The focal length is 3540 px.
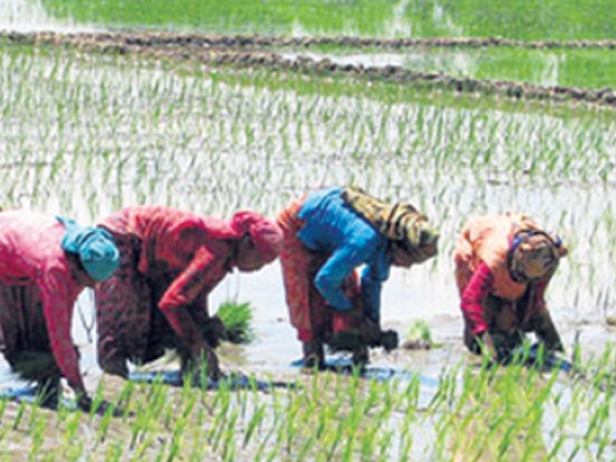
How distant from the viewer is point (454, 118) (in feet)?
91.2

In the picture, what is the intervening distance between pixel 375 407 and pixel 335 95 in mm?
17345

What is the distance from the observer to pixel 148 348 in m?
14.0

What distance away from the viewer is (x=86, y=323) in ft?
51.3

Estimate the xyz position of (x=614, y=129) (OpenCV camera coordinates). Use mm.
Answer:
(2345, -777, 27236)

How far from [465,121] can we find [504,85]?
11.5 ft

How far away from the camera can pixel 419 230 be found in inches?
539

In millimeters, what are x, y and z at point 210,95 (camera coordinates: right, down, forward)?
(-814, -1138, 29666)

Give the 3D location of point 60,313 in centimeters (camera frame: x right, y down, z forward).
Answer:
(-84, 28, 1199)

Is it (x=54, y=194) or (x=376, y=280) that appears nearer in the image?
(x=376, y=280)

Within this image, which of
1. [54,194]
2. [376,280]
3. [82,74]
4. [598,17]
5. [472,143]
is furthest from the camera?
[598,17]

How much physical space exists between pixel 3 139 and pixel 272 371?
34.3 feet

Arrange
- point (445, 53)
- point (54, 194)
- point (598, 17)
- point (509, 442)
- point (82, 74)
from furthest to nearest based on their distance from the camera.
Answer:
point (598, 17), point (445, 53), point (82, 74), point (54, 194), point (509, 442)

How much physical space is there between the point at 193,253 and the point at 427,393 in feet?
3.45

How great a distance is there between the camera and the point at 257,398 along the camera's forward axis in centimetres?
1270

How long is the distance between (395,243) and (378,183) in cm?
805

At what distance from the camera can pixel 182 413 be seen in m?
12.5

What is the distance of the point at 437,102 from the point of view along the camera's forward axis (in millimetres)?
29808

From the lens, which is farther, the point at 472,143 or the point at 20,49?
the point at 20,49

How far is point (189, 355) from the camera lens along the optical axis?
13721 mm

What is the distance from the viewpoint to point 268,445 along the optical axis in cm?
1197

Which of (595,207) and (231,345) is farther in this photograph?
(595,207)

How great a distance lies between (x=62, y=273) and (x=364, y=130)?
14.3 metres
